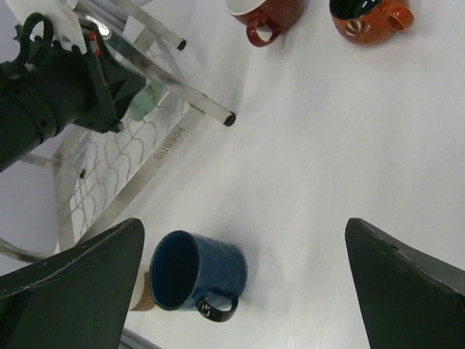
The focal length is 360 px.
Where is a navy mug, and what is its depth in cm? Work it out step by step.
Location: (183, 268)
Edges: (151, 264), (243, 290)
Size in the image = sqrt((243 - 151)^2 + (290 - 264)^2) = 96 px
Physical size: about 11.5 cm
Distance from the camera = focal length * physical size / size in the image = 360 * 11.5 / 96 = 43.1 cm
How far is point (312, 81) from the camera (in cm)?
46.5
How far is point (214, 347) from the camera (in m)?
0.438
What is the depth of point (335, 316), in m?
0.354
